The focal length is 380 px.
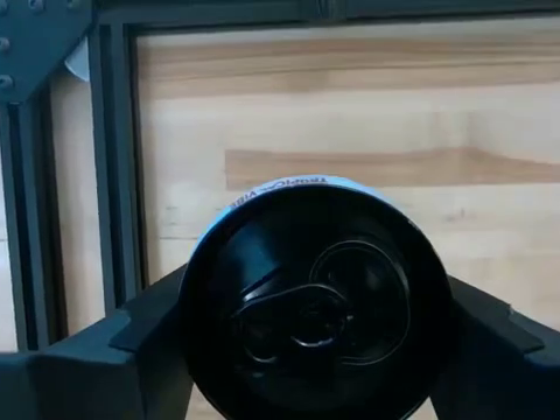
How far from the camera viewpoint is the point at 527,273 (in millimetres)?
229

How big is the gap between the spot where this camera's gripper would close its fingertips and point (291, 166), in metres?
0.127

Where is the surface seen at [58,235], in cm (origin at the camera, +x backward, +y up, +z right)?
(-23.1, -1.6, -13.7)

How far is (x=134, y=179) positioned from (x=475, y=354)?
7.80 inches

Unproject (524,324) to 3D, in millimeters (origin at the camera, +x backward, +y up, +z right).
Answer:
(-68, -21, 44)

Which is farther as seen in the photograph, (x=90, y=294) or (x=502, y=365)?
(x=90, y=294)

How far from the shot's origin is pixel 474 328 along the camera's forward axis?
0.072 m

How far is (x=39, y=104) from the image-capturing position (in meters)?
0.217

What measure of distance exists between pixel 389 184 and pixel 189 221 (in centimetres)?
12.3

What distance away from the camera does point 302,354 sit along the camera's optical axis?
78 millimetres

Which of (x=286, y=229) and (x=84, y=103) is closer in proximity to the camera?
(x=286, y=229)

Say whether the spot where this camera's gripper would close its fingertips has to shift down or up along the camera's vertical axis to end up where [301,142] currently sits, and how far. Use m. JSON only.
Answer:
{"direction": "up", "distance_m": 0.060}

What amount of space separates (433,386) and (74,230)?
223mm

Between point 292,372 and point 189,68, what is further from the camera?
point 189,68

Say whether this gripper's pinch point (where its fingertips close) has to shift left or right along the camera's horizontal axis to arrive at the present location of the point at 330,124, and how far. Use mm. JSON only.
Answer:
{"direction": "right", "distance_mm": 21}

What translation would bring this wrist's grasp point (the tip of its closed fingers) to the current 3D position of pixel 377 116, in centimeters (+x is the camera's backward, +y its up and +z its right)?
(-11.4, 7.5, 4.9)

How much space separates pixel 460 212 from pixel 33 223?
0.834 ft

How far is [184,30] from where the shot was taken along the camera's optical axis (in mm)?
221

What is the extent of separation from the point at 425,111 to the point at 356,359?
0.184 metres

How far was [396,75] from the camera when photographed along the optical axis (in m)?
0.222

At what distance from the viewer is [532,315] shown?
23.1cm

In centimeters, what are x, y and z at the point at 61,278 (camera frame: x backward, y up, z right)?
(-23.1, -4.2, -13.6)

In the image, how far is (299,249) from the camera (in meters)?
0.079

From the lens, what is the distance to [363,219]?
0.079 m

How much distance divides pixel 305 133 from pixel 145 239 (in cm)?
11.7
